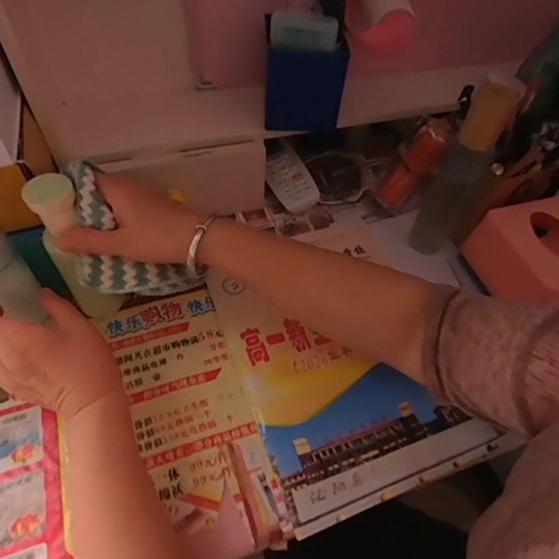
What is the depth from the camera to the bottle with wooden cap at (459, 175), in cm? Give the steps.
Edge pixels: (506, 76), (422, 253)
True size parallel to the image plane ≈ 20.4 cm
Size in pixels = √((506 - 422)² + (253 - 76)²) = 196 px
Focal length ≈ 420 px
Depth = focal length × true size / size in pixels = 420 × 20.4 / 196 = 43.7 cm
